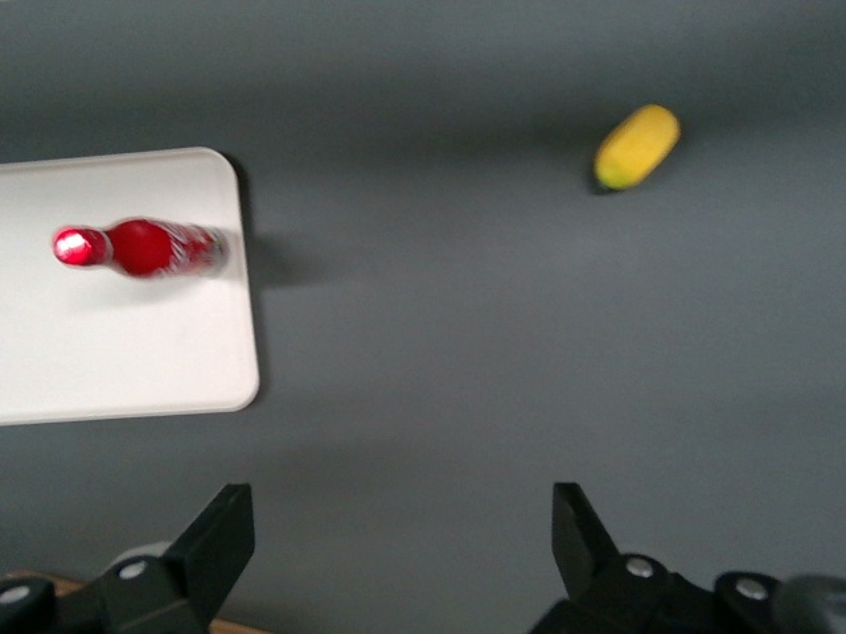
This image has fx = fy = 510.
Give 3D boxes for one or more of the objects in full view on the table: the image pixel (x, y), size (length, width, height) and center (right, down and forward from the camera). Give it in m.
yellow mango: [636, 147]; [0.082, 0.050, 0.049]; [0.194, -0.157, 0.472] m

